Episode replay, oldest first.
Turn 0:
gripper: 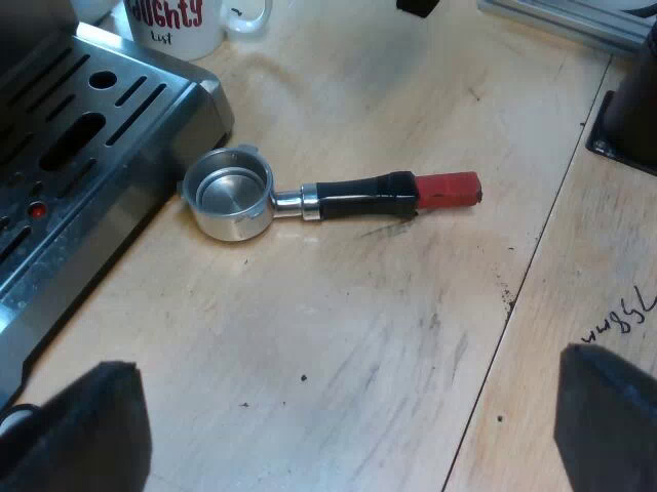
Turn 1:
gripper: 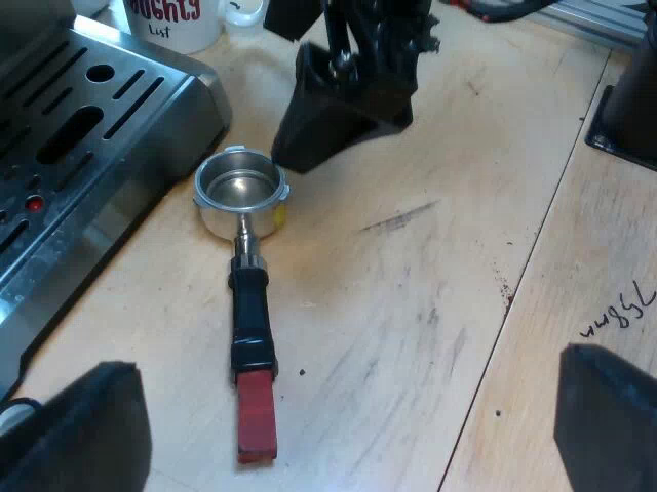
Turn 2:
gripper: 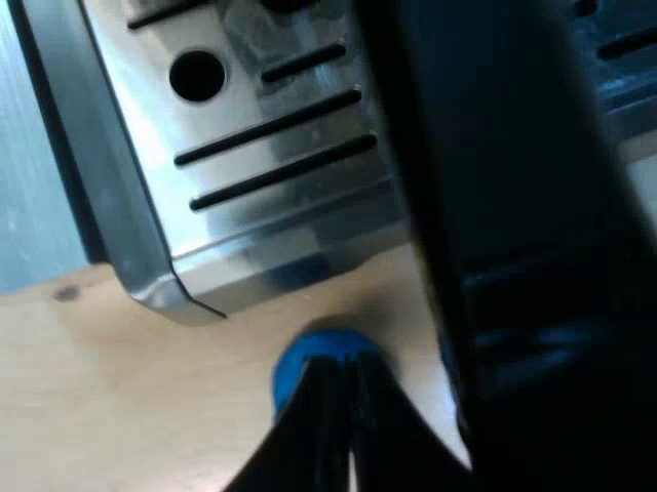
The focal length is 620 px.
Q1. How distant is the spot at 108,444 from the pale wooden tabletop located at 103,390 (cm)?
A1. 2.3

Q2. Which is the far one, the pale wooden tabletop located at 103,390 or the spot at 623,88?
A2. pale wooden tabletop located at 103,390

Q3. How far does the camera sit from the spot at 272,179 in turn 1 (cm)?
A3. 42.8

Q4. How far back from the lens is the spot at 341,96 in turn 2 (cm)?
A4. 20.3

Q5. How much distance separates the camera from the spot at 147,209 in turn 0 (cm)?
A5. 42.2

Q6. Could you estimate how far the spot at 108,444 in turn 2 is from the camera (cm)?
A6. 26.6

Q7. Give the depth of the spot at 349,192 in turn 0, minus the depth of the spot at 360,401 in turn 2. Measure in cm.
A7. 33.2

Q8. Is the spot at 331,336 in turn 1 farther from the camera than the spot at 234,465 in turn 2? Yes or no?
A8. Yes

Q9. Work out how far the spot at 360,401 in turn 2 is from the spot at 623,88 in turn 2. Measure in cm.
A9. 15.1

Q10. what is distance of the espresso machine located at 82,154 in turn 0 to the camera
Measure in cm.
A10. 39.6

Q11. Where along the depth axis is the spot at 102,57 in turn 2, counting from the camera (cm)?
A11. 20.8

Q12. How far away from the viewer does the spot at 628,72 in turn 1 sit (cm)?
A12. 47.3

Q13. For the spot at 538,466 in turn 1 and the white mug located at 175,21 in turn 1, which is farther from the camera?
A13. white mug located at 175,21 in turn 1

